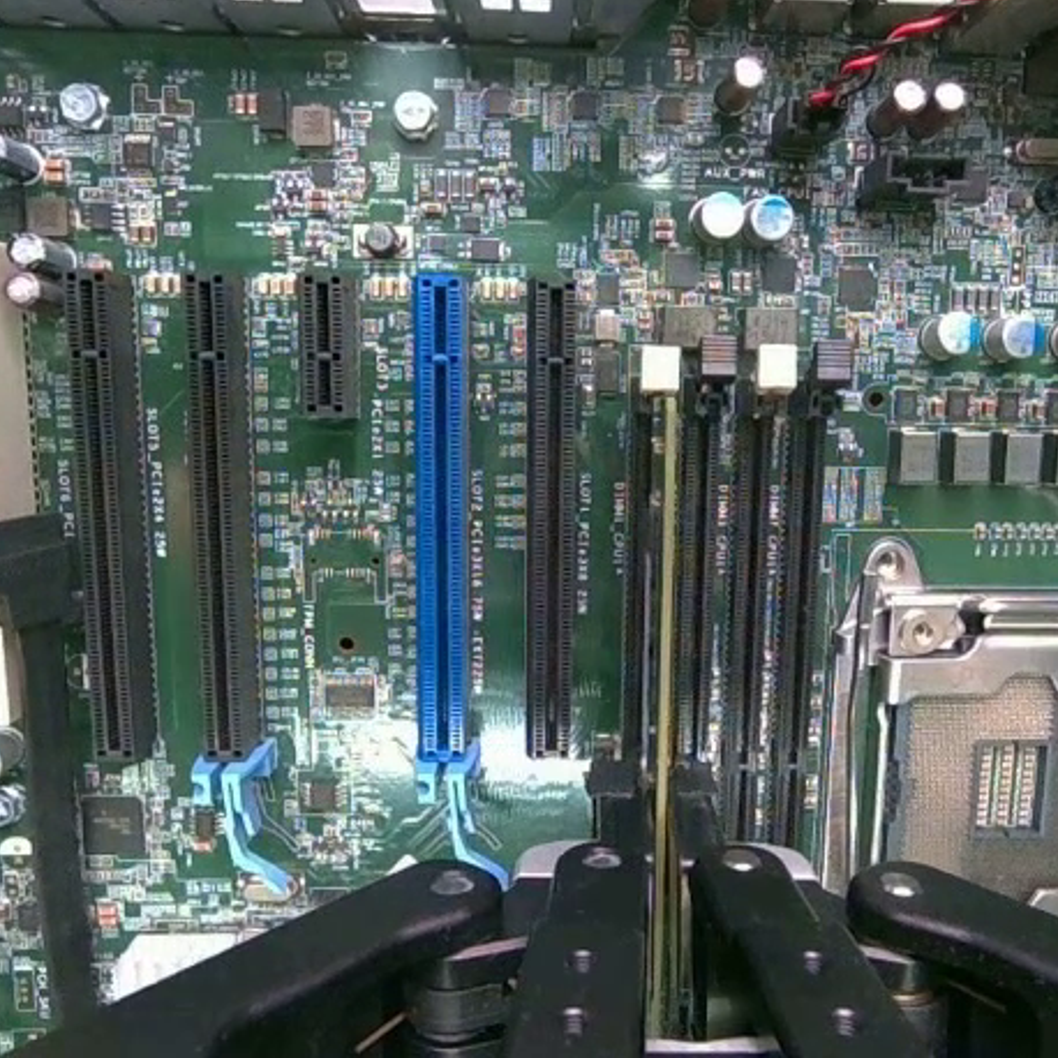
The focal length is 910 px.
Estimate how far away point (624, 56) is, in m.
0.168
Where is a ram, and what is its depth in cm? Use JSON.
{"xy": [664, 643], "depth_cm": 17.4}
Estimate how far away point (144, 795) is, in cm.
18.3
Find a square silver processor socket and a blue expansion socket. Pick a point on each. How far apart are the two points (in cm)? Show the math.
Square silver processor socket: pixel (1015, 761), depth ≈ 19.0 cm
Blue expansion socket: pixel (440, 504), depth ≈ 17.2 cm
Gap in the image plane ≈ 13.0 cm
Depth gap = 19.0 - 17.2 = 1.8 cm
Straight-line distance = √(gap in the image plane² + depth gap²) = √(13.0² + 1.8²) = 13.1 cm
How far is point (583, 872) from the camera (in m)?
0.106
